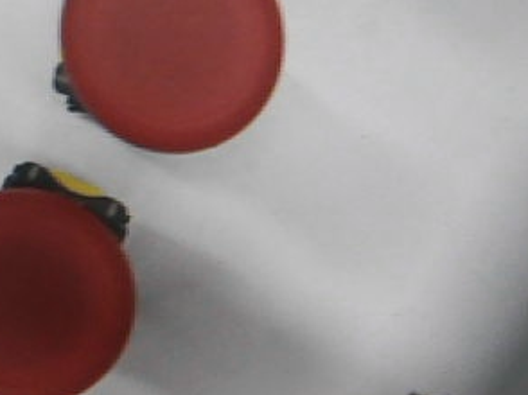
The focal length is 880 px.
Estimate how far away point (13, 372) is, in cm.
15.1
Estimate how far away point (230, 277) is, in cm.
22.9
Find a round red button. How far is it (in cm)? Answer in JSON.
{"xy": [171, 22], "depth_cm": 14.7}
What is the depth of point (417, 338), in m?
0.235
